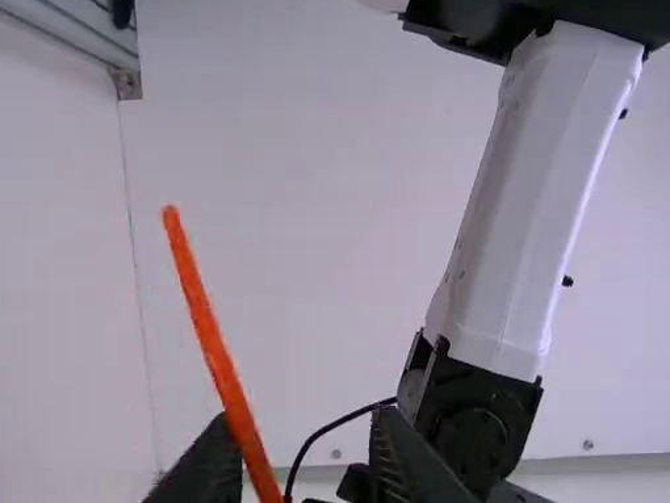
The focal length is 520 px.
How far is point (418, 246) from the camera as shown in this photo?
813mm

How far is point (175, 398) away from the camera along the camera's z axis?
0.845 metres

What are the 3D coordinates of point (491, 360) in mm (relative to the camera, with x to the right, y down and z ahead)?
(79, 55, 264)

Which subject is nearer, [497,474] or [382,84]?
[497,474]

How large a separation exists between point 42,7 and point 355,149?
445mm

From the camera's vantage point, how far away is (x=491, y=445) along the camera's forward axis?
0.262 metres

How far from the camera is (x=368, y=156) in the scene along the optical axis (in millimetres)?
792

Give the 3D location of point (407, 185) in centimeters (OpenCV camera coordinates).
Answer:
(11.1, -10.1, 79.9)

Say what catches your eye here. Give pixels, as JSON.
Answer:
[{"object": "tie", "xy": [208, 322]}]

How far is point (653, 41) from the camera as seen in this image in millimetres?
252

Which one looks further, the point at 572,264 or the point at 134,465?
the point at 572,264

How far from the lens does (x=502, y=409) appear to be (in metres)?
0.264

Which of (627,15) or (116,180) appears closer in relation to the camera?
(627,15)

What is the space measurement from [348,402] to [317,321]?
5.85 inches

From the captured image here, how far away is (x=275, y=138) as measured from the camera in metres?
0.785

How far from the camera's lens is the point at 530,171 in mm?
264

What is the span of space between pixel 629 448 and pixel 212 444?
0.992 m

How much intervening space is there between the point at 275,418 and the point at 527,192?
694mm
